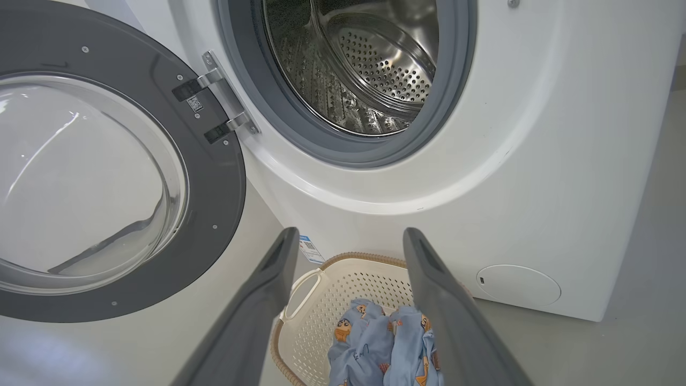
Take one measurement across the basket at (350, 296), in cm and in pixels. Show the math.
Real size ≈ 22.5 cm
Edge pixels: (276, 365), (391, 258)
Size in the image = sqrt((391 - 276)^2 + (365 - 258)^2) = 157 px
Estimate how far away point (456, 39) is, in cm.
21.5
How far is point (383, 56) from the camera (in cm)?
53.1
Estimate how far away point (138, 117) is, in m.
0.329
